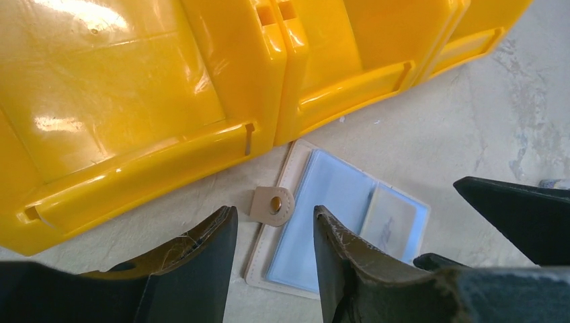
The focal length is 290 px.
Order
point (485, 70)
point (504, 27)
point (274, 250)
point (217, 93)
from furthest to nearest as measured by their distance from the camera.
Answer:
point (485, 70) → point (504, 27) → point (274, 250) → point (217, 93)

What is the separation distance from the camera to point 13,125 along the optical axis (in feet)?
0.439

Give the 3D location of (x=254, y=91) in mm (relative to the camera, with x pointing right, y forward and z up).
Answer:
(-16, 134, 34)

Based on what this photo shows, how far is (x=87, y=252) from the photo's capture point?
0.151m

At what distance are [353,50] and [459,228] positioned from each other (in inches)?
8.40

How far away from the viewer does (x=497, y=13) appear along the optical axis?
0.239 m

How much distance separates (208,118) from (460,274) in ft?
0.542

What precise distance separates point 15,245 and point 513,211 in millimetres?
248

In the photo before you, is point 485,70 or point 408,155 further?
point 485,70

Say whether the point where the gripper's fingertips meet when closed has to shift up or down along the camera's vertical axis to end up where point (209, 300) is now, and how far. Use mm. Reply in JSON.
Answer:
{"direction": "down", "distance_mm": 20}

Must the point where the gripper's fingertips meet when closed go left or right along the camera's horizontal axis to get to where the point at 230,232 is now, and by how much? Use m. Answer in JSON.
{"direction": "left", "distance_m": 0.018}

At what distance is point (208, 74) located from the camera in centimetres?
17.6

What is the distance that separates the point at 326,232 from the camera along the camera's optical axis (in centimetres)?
10.5

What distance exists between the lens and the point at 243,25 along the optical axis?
0.118 m

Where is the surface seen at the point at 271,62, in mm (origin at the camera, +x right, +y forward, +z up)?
(-7, 115, 41)

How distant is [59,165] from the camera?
0.469 feet

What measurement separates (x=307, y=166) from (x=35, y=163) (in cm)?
15.3

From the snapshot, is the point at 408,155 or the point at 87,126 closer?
the point at 87,126

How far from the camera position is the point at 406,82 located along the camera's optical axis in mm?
204

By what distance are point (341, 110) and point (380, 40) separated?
0.068 m

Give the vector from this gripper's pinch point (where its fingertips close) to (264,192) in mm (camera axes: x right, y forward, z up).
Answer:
(-7, 29, 8)

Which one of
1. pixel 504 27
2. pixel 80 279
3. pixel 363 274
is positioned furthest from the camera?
pixel 504 27

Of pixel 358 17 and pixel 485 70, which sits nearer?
pixel 358 17

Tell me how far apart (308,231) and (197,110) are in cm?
11.4

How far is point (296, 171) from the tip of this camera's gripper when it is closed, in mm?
63

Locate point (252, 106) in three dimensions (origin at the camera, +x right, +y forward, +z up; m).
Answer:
(-0.018, 0.142, 0.028)

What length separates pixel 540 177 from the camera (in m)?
0.377
